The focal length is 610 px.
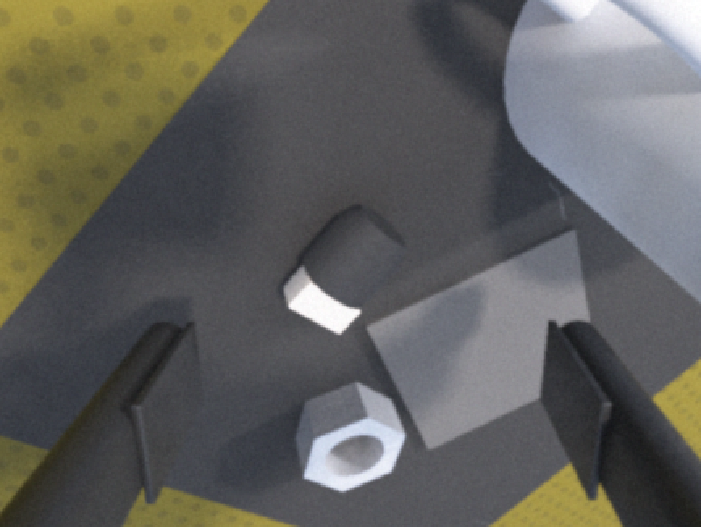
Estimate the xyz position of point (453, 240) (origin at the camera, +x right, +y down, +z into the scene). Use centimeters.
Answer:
(3.2, -0.7, 18.8)

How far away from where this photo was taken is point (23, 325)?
16.9 cm

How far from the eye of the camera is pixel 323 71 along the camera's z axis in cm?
14.9

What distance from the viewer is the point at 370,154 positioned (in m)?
0.165

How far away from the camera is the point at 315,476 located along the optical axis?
0.208m

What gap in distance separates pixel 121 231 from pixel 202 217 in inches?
0.80

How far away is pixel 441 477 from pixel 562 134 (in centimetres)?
16.9

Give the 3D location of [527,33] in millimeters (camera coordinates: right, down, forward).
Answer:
(44, -57, 149)

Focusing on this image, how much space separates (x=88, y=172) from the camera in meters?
0.150

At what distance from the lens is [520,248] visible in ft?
0.644

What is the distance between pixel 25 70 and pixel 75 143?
0.059 ft

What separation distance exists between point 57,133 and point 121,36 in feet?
0.090

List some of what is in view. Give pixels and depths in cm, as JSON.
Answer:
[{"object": "plug", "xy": [346, 267], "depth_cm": 16.0}, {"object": "nut", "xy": [341, 422], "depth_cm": 20.0}, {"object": "tile", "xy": [480, 337], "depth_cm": 21.1}]

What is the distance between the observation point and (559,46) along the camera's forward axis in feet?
0.448

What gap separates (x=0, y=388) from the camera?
0.178 metres
